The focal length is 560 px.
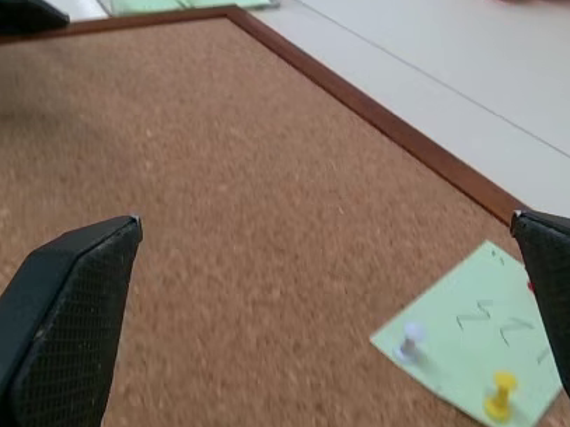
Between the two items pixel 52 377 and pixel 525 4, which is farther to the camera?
pixel 525 4

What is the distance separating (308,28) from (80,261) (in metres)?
0.374

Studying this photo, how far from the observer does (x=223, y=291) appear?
0.617ft

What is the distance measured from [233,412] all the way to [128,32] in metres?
0.269

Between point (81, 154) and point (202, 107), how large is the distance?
0.071 meters

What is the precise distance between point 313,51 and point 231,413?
0.287m

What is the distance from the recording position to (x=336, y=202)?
23.4cm

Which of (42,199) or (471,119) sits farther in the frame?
(471,119)

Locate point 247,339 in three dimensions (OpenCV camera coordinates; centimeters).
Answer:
(-1.2, 3.9, 17.5)

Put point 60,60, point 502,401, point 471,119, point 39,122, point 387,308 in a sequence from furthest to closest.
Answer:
point 471,119, point 60,60, point 39,122, point 387,308, point 502,401

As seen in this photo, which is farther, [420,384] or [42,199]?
[42,199]

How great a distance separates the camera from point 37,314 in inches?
2.60

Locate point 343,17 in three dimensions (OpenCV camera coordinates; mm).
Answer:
(48, -161, 446)

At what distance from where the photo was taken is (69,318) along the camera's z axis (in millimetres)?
70

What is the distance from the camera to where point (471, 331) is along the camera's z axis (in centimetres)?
18.9

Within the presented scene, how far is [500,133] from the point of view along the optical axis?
328 mm

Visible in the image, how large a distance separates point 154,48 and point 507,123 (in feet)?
0.727

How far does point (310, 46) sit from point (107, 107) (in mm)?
174

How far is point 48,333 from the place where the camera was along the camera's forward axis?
0.064 metres

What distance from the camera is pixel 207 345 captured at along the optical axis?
6.72 inches

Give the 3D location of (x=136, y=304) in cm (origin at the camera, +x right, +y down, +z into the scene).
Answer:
(-4.8, 2.9, 17.9)

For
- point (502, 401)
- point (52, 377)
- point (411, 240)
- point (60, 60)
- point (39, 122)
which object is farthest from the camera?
point (60, 60)

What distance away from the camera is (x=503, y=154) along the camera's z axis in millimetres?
310
